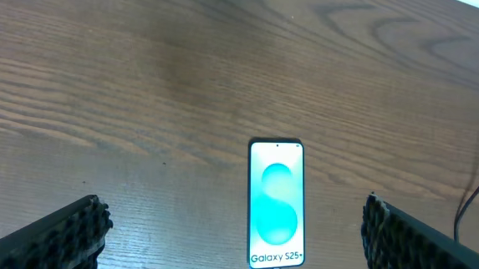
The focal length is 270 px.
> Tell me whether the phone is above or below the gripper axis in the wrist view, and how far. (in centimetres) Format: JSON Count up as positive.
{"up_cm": -19.2}
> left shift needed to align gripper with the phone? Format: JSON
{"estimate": false}
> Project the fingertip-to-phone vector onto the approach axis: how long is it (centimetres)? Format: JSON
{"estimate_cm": 18.3}
